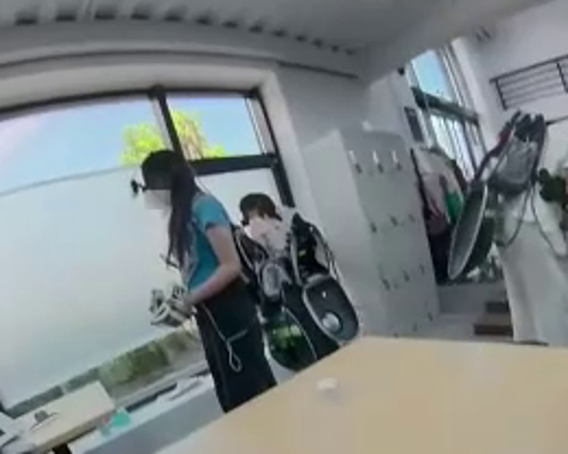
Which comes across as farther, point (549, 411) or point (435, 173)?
point (435, 173)

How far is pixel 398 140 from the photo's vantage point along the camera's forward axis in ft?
9.87

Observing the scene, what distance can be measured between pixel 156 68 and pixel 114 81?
0.29 m

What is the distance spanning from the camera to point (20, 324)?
62.35 inches

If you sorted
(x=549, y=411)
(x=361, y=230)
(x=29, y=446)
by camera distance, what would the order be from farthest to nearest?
(x=361, y=230), (x=549, y=411), (x=29, y=446)

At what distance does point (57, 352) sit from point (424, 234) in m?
3.02

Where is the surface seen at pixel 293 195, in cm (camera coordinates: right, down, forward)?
(8.5, -27.6, 297.7)

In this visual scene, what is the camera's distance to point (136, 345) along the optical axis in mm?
1991

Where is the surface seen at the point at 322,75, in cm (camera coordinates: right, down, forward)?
(36.1, -144.5, 323.8)

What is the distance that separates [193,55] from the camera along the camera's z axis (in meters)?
2.40

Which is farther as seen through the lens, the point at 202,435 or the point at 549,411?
the point at 202,435

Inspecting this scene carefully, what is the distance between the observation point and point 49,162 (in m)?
1.96

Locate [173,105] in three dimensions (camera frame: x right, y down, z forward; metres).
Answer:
(-0.830, -0.978, 2.606)

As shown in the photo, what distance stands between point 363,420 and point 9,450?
529 mm

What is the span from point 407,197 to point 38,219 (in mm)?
2773

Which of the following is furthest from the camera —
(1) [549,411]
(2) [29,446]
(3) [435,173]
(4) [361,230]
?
(3) [435,173]

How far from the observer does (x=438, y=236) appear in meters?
3.37

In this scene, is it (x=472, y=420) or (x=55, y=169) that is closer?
(x=472, y=420)

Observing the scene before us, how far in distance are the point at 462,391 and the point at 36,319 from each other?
7.108 feet

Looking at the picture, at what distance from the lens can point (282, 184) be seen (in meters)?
2.98

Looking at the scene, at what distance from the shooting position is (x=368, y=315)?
250.8cm

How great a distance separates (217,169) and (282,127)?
2.269 feet

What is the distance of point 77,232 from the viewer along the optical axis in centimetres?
195.6
